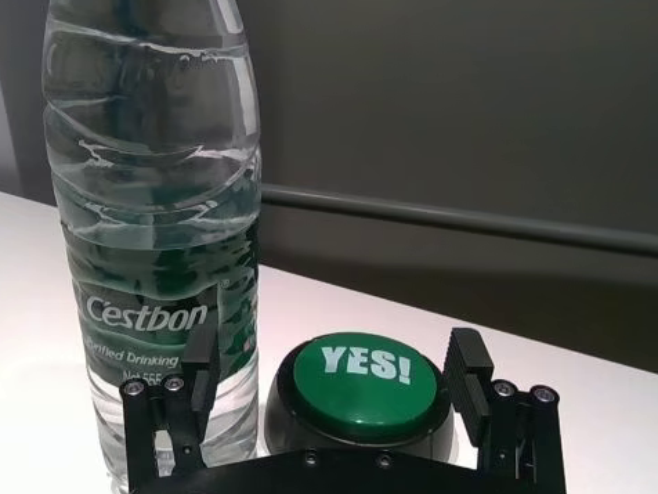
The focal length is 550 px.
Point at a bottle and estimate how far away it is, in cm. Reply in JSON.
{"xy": [148, 80], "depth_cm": 12.2}
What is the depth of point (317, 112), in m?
0.78
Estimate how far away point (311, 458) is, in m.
0.11
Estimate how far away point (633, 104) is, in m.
0.65
